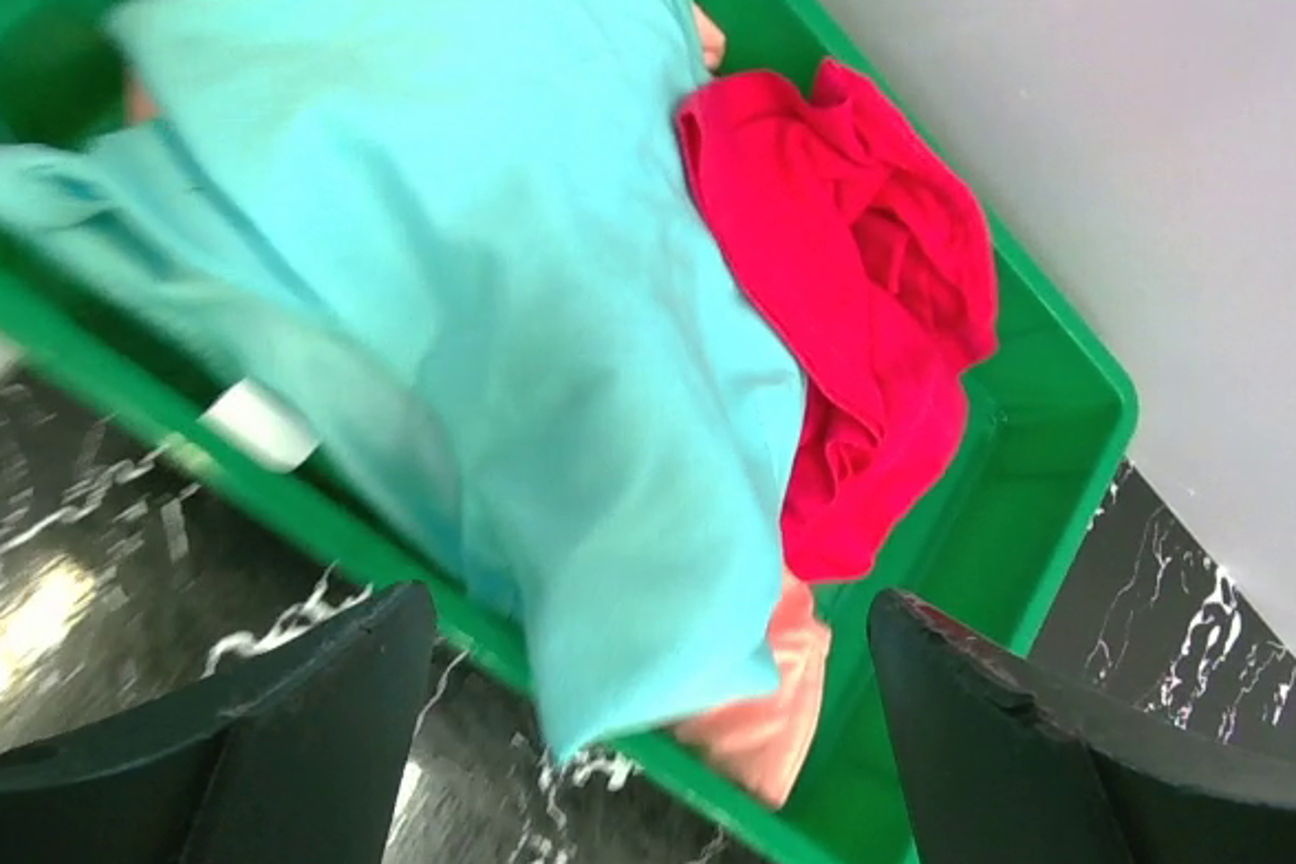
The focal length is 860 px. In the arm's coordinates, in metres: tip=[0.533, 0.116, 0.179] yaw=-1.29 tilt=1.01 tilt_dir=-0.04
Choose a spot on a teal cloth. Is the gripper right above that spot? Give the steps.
Teal cloth: pixel (402, 208)
Where the gripper would land: (526, 597)
Error right in the picture: about -0.031 m
Error up in the picture: about 0.095 m
Picture right, in the arm's axes = (cos(yaw), sin(yaw)) = (cos(-1.29), sin(-1.29)) = (0.277, -0.961)
Picture up, in the arm's axes = (-sin(yaw), cos(yaw)) = (0.961, 0.277)
Move = error right * picture right + error up * picture up = -0.031 * (0.277, -0.961) + 0.095 * (0.961, 0.277) = (0.083, 0.056) m
New position = tip + move = (0.533, 0.116) + (0.083, 0.056) = (0.616, 0.172) m
Length of the move = sqrt(0.083^2 + 0.056^2) = 0.100 m
Lined up (within 0.02 m)? 0.100 >= 0.02, so no
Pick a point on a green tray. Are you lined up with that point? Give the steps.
Green tray: pixel (984, 549)
Where the gripper would land: (526, 597)
Error right in the picture: about 0.225 m
Error up in the picture: about 0.015 m
Picture right, in the arm's axes = (cos(yaw), sin(yaw)) = (cos(-1.29), sin(-1.29)) = (0.277, -0.961)
Picture up, in the arm's axes = (-sin(yaw), cos(yaw)) = (0.961, 0.277)
Move = error right * picture right + error up * picture up = 0.225 * (0.277, -0.961) + 0.015 * (0.961, 0.277) = (0.077, -0.212) m
New position = tip + move = (0.533, 0.116) + (0.077, -0.212) = (0.610, -0.096) m
Length of the move = sqrt(0.077^2 + (-0.212)^2) = 0.226 m
Lined up (within 0.02 m)? 0.226 >= 0.02, so no
